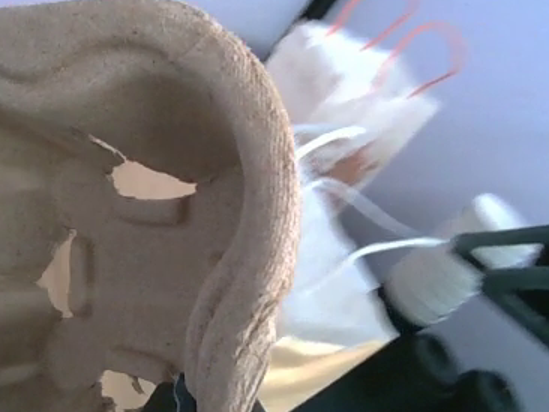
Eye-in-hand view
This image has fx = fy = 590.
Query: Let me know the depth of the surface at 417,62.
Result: Looks like 0.950 m.
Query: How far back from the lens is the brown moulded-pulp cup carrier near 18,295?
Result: I'd estimate 0.134 m.
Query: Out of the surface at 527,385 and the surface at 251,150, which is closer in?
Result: The surface at 251,150 sits closer.
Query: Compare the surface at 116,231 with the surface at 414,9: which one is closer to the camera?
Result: The surface at 116,231, by the look of it.
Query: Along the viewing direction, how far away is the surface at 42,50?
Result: It's roughly 0.090 m from the lens.
